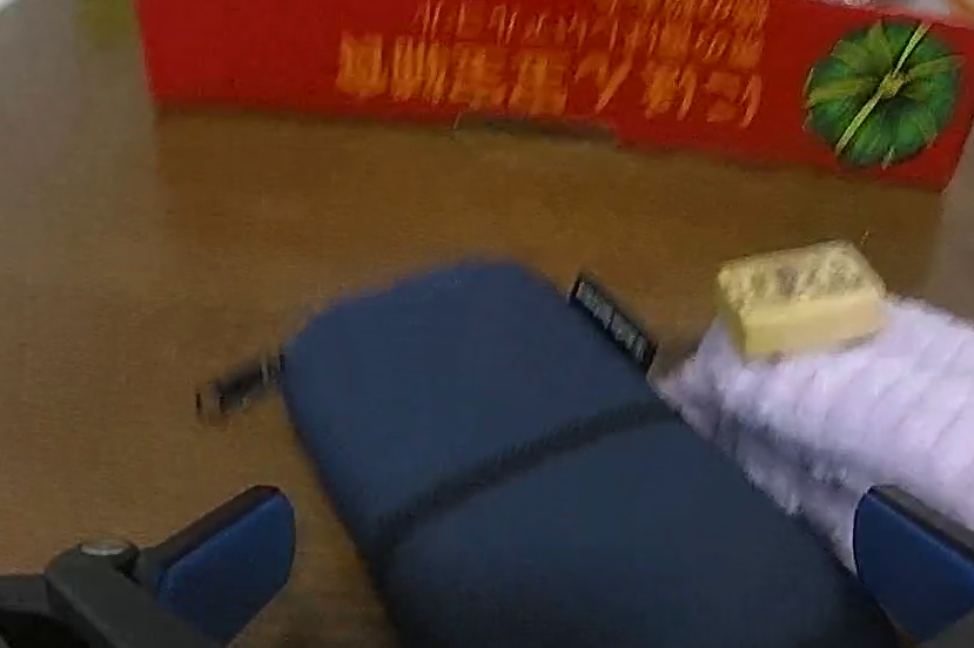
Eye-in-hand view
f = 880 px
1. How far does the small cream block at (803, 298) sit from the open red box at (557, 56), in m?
0.161 m
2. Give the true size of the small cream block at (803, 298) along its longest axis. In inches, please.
1.4 in
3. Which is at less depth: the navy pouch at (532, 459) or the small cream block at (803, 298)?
the navy pouch
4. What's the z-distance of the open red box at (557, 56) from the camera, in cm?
30.2 cm
